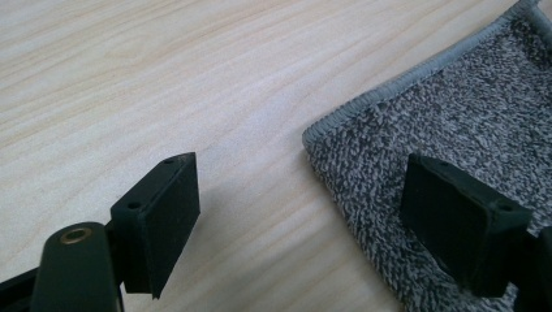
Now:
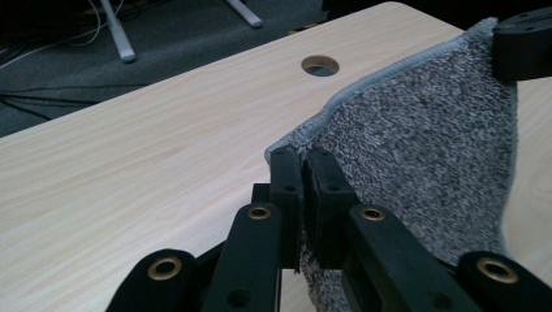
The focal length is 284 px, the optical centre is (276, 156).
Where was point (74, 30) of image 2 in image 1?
out of view
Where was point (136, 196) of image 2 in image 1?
[70, 17]
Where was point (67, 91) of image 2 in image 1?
out of view
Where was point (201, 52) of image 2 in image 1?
out of view
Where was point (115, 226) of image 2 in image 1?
[32, 61]
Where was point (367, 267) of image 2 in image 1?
on the gripper
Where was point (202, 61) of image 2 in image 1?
out of view
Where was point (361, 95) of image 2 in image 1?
moved
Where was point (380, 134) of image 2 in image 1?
moved
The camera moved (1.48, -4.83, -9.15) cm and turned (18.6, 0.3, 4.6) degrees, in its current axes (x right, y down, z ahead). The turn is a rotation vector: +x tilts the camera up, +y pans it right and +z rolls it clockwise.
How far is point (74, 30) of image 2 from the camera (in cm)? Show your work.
In image 1: out of view, so can't triangulate
Depth ≈ 152.1 cm
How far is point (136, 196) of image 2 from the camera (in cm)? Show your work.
In image 1: (70, 17)
Lens distortion: small
Corrected for the turn = (70, 17) rotated by (-18.6, -0.3, -4.6) degrees = (80, 133)
Disparity in y = 133 − 196 = -63 px
Pixels from centre = 133 − 156 = -23 px
Depth = (focal length × move down − pixels from centre × move ahead) / disparity = (284 × (-4.83) − (-23) × (-9.15)) / (-63) = (-1371.72 − 210.45) / (-63) = -1582.17 / (-63) = 25.1 cm
